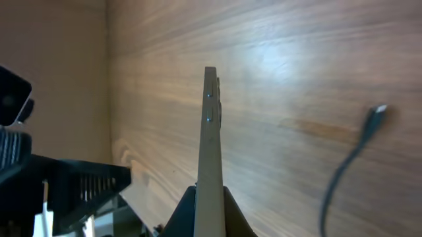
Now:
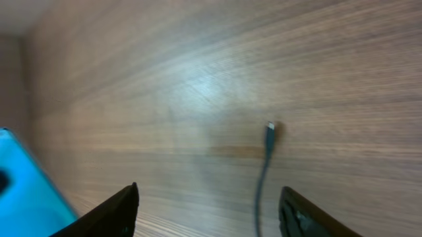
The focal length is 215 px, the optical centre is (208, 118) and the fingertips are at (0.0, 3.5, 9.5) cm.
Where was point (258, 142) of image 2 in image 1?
[352, 124]
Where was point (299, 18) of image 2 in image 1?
out of view
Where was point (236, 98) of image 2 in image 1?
[332, 67]
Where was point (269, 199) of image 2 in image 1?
[347, 191]
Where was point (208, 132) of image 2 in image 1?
[289, 101]
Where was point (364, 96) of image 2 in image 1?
out of view
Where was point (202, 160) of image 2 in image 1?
[273, 130]
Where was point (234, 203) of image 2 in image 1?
[302, 183]
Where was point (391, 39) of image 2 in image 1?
out of view
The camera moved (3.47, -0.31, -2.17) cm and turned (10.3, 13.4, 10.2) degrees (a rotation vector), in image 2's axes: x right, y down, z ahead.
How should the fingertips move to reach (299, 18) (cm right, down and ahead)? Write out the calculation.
Match in image 1: out of view, so can't triangulate
Depth by eye ≈ 22.8 cm
Right of the camera ≈ 9.7 cm
Down from the camera ≈ -10.8 cm
From the fingertips = (right, down, depth) − fingertips = (9.7, -10.8, 22.8) − (0.0, 3.5, 9.5) = (9.7, -14.3, 13.3) cm
Would the fingertips close on that exact spot? no
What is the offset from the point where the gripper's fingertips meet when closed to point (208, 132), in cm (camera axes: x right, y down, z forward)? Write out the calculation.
Match in image 1: (289, 101)
Lens distortion: small
With the camera's turn undone = (289, 101) rotated by (-10.3, -13.4, -10.2) degrees = (235, 131)
Shift in x = 235 − 208 = 27 px
Pixels from centre = 235 − 208 = 27 px
Depth = (focal length × move right − pixels from centre × move ahead) / shift = (215 × 3.47 − 27 × (-2.17)) / 27 = (746.05 − (-58.59)) / 27 = 804.64 / 27 = 29.8 cm
Right of the camera = (x − centre x) × depth / focal length = (208 − 208) × 29.8 / 215 = 0.0 cm
Down from the camera = (y − centre y) × depth / focal length = (132 − 118) × 29.8 / 215 = 1.9 cm
From the fingertips = (right, down, depth) − fingertips = (0.0, 1.9, 29.8) − (0.0, 3.5, 9.5) = (0.0, -1.6, 20.3) cm
Would the fingertips close on that exact spot? no
